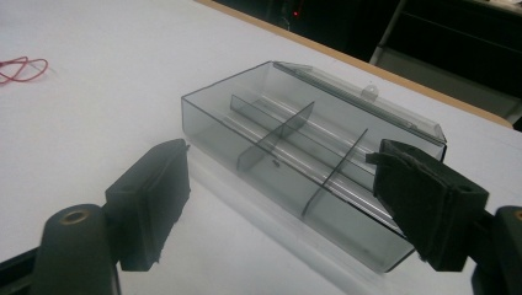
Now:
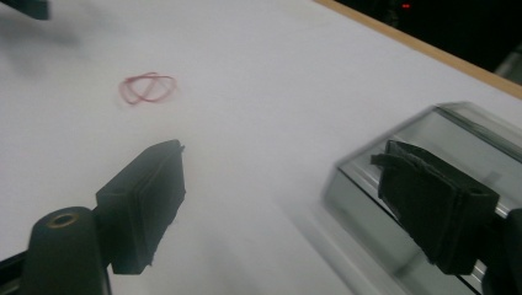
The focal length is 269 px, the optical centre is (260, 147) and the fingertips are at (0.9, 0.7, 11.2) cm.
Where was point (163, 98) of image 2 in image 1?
[34, 78]
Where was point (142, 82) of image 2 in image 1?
[12, 66]
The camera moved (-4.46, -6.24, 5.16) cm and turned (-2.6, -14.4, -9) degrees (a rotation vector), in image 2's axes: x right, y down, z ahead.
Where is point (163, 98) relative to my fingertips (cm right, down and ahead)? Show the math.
Same point in image 1: (34, 78)
Lens distortion: small
Without the rotation = (34, 78) rotated by (2.6, 14.4, 9) degrees = (140, 51)
Disparity in y = 51 - 98 = -47 px
Pixels from centre = 51 - 147 = -96 px
Depth = (focal length · move down - pixels from centre · move ahead) / disparity = (269 · (-6.24) - (-96) · 5.16) / (-47) = (-1678.56 - (-495.36)) / (-47) = -1183.2 / (-47) = 25.2 cm
Right of the camera = (x - centre x) · depth / focal length = (163 - 260) · 25.2 / 269 = -9.1 cm
Down from the camera = (y - centre y) · depth / focal length = (98 - 147) · 25.2 / 269 = -4.6 cm
From the fingertips = (right, down, depth) - fingertips = (-9.1, -4.6, 25.2) - (0.9, 0.7, 11.2) = (-10.0, -5.3, 14.0) cm
Between the fingers? no
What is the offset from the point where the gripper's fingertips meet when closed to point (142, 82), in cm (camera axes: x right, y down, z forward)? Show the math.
Same point in image 1: (12, 66)
Lens distortion: small
Without the rotation = (12, 66) rotated by (2.6, 14.4, 9) degrees = (126, 39)
Disparity in y = 39 - 82 = -43 px
Pixels from centre = 39 - 147 = -108 px
Depth = (focal length · move down - pixels from centre · move ahead) / disparity = (269 · (-6.24) - (-108) · 5.16) / (-43) = (-1678.56 - (-557.28)) / (-43) = -1121.28 / (-43) = 26.1 cm
Right of the camera = (x - centre x) · depth / focal length = (142 - 260) · 26.1 / 269 = -11.4 cm
Down from the camera = (y - centre y) · depth / focal length = (82 - 147) · 26.1 / 269 = -6.3 cm
From the fingertips = (right, down, depth) - fingertips = (-11.4, -6.3, 26.1) - (0.9, 0.7, 11.2) = (-12.3, -7.0, 14.9) cm
Between the fingers? no
